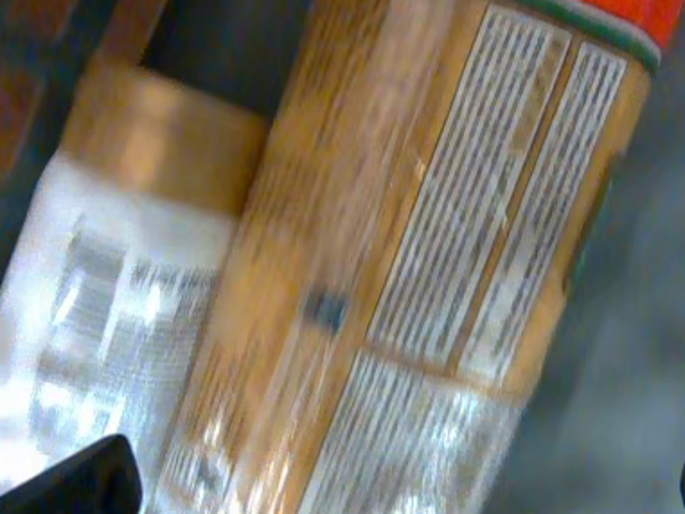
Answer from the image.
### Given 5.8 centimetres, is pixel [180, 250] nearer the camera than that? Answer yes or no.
no

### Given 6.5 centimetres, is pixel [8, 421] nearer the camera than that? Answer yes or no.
no

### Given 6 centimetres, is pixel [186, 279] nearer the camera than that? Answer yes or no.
no

